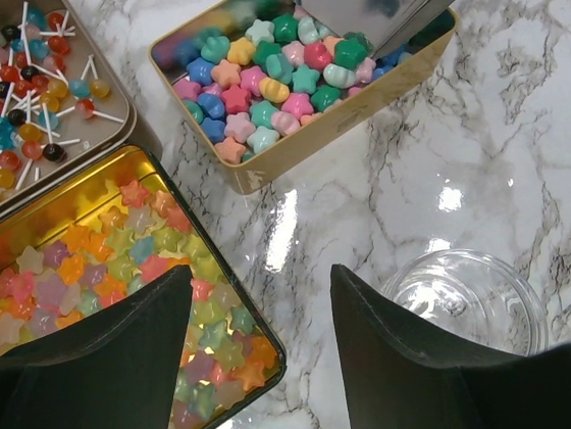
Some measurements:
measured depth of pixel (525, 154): 299 mm
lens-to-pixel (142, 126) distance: 266 mm
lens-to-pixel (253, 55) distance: 311 mm
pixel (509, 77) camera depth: 318 mm
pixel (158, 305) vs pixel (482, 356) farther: pixel (158, 305)
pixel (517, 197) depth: 290 mm
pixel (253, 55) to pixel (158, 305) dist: 251 mm
